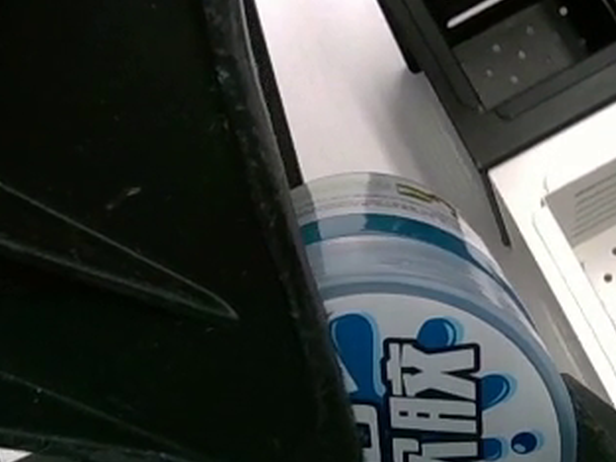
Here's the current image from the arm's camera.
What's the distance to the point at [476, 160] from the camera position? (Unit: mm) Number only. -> 244
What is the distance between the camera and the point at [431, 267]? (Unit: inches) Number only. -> 4.5
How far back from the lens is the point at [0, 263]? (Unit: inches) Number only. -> 3.3
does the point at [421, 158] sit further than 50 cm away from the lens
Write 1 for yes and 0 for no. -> 0
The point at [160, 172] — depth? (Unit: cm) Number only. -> 8.5
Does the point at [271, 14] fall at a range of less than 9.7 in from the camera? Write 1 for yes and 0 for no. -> 0
